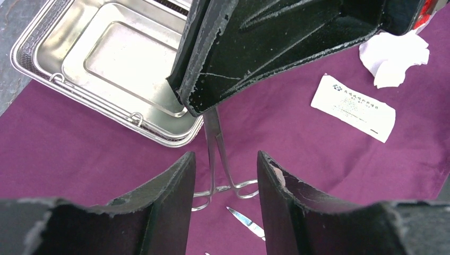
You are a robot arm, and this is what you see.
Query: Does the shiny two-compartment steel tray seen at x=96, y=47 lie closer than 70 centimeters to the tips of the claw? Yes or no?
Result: Yes
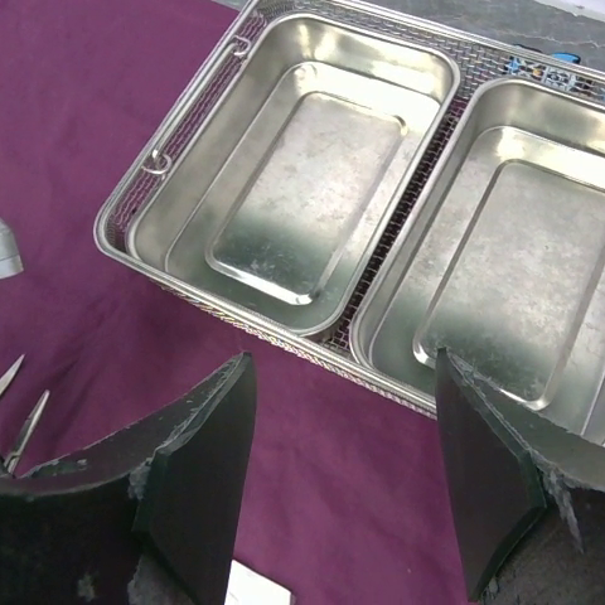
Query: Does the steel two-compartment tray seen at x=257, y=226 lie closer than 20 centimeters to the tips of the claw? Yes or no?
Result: No
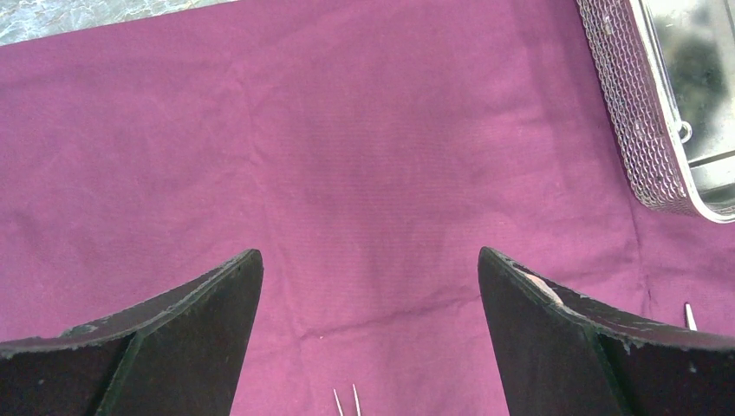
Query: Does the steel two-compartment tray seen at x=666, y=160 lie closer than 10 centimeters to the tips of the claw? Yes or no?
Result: No
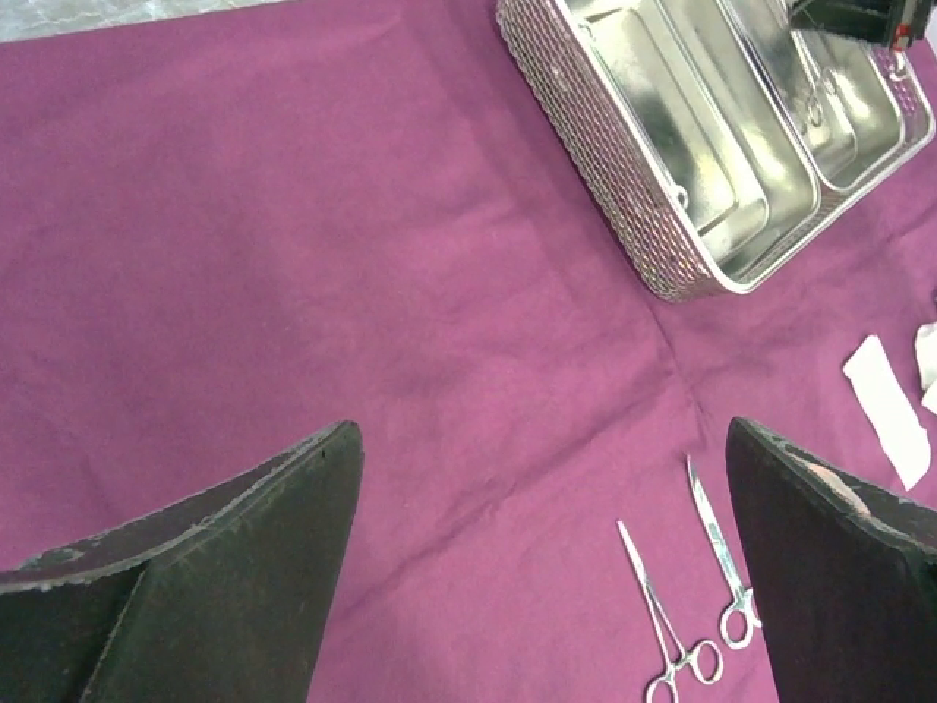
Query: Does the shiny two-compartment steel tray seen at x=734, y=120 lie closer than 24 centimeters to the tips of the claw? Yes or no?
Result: No
